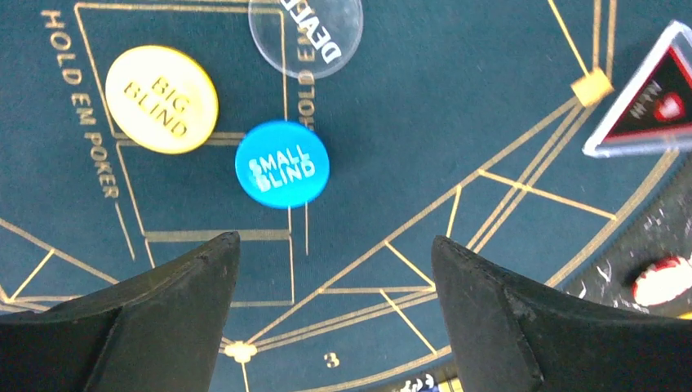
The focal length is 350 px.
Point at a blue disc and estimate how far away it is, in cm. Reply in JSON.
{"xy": [281, 159], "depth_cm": 18.7}
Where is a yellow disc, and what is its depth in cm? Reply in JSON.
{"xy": [161, 100], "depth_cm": 16.5}
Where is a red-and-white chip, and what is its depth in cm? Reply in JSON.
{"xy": [664, 281], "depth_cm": 26.4}
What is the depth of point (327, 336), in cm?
27.4
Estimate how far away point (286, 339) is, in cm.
27.3
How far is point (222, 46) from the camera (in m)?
0.162
